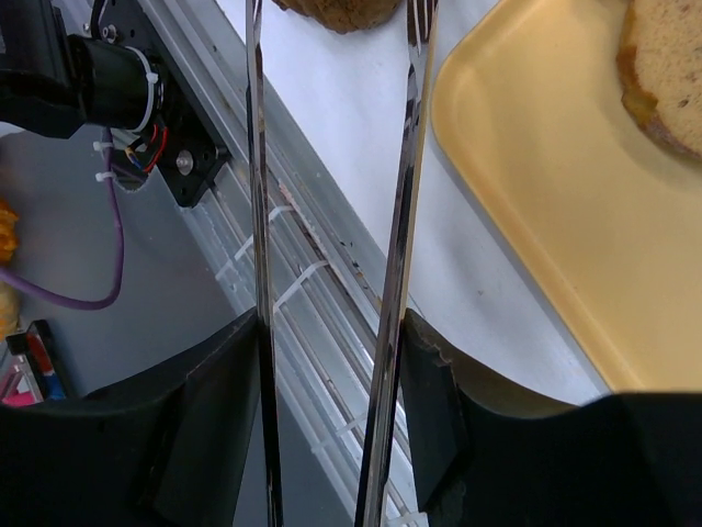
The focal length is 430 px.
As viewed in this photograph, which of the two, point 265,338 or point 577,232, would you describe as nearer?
point 265,338

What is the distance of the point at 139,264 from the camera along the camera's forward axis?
41.8 centimetres

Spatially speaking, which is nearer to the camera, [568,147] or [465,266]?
[568,147]

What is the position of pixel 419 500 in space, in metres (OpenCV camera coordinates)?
(0.017, 0.057, 0.106)

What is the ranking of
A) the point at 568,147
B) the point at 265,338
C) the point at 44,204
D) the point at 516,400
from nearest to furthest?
the point at 516,400 < the point at 265,338 < the point at 568,147 < the point at 44,204

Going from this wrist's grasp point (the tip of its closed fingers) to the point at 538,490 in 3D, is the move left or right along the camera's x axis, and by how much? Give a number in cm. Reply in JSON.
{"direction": "right", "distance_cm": 2.7}

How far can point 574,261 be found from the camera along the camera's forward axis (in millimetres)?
197

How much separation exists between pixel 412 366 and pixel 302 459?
0.246m

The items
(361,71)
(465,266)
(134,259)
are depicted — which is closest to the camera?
(465,266)

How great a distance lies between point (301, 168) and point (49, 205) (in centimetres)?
39.5

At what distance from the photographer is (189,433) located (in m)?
0.078

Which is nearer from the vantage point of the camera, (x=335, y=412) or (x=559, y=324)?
(x=559, y=324)

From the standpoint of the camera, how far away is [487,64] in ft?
0.675

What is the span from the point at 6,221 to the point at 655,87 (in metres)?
0.673

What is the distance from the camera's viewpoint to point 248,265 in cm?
33.2

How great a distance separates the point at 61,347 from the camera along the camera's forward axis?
0.552 m

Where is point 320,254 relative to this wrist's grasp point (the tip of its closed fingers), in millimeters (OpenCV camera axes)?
(-15, -28, 151)

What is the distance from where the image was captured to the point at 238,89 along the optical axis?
320 millimetres

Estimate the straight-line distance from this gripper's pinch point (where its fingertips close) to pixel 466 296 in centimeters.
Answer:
10.8

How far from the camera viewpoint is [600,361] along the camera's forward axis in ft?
0.628

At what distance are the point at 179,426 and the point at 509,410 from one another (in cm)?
5.5

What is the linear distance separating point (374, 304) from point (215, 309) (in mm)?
153

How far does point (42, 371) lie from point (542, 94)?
66.7cm

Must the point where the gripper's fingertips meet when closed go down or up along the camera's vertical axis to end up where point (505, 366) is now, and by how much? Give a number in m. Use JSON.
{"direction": "down", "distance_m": 0.034}

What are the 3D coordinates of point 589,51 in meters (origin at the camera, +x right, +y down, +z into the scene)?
(0.102, -0.094, 0.182)

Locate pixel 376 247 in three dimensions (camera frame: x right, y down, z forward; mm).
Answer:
(16, -14, 265)

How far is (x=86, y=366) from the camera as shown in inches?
20.47
